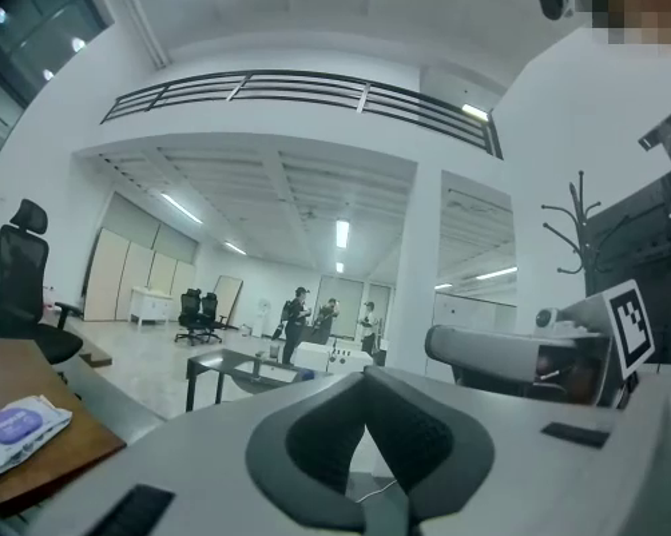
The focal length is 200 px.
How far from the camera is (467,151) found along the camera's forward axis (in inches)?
57.44

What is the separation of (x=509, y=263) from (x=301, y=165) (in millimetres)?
3722

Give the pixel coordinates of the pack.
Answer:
[18,427]

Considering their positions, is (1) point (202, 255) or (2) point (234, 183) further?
(1) point (202, 255)

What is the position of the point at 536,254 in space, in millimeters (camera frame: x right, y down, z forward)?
(1427, -107, 1033)

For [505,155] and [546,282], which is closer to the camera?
[546,282]

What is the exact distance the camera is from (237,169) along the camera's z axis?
8.115 feet

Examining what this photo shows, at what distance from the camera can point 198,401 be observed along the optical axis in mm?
1814

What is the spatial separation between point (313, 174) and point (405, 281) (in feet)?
5.73

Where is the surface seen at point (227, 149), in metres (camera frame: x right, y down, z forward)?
(-1.306, -1.402, 2.115)

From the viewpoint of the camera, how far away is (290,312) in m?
3.84

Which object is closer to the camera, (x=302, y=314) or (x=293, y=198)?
(x=293, y=198)

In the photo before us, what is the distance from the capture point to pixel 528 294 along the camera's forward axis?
1054mm

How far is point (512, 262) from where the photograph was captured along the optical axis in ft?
9.13

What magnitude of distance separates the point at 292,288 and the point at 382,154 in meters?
5.18

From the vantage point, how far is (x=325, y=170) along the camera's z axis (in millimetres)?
2184

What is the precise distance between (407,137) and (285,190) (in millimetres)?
1677

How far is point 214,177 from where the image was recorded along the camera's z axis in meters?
2.74
